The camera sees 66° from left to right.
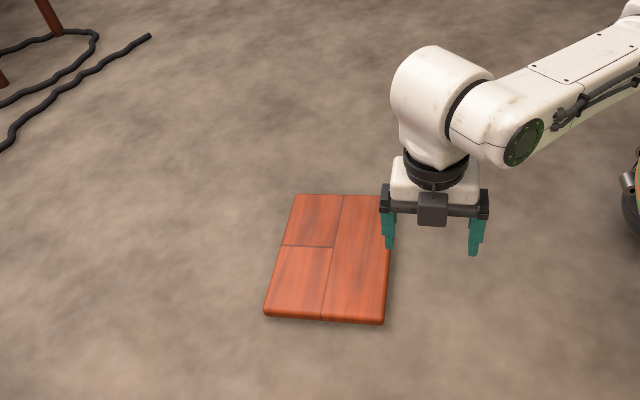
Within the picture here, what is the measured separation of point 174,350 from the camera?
2.868ft

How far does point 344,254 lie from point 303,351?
200mm

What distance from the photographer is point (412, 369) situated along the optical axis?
78.8 centimetres

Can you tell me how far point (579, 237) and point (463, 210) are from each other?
501mm

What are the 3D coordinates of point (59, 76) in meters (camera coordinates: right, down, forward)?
(-0.883, -0.419, 1.660)

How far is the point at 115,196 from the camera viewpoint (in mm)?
1195

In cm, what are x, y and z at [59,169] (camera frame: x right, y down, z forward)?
(-69.5, -8.1, 130.6)

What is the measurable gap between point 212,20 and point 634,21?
1594mm

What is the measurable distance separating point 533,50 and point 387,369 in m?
1.037

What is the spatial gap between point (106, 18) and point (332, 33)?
99.4cm

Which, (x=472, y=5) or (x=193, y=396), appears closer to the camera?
(x=193, y=396)

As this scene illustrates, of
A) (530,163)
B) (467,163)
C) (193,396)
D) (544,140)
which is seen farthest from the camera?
(530,163)

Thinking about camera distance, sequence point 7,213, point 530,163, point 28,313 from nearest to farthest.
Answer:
point 28,313 → point 530,163 → point 7,213

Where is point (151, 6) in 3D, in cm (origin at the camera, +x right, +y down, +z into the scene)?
(-69.0, -79.3, 200.6)

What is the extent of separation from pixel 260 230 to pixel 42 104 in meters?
0.948

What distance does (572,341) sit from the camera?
783 millimetres

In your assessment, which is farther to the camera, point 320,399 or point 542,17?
point 542,17

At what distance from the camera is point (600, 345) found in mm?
772

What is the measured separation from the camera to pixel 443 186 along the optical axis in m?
0.517

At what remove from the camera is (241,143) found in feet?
4.174

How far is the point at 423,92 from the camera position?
0.439 meters

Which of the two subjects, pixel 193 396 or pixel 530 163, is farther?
pixel 530 163

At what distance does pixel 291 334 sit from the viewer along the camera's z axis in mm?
863
